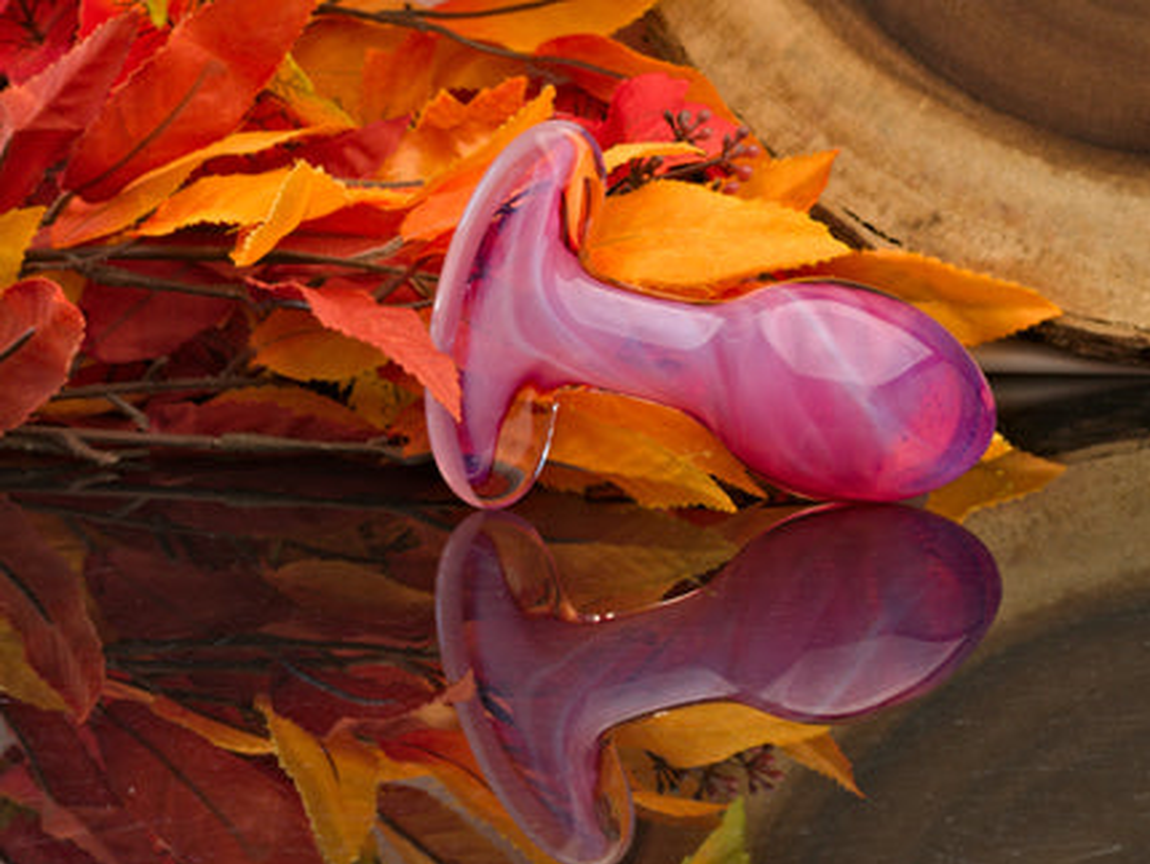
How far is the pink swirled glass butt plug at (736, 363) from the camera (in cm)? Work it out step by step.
Edge pixels: (424, 399), (994, 399)
Physical span ≈ 9.4 cm
Span in the image = 994 - 424 = 570 px
Focal length ≈ 7210 px
Depth = focal length × physical span / span in the image = 7210 × 9.4 / 570 = 118.9 cm
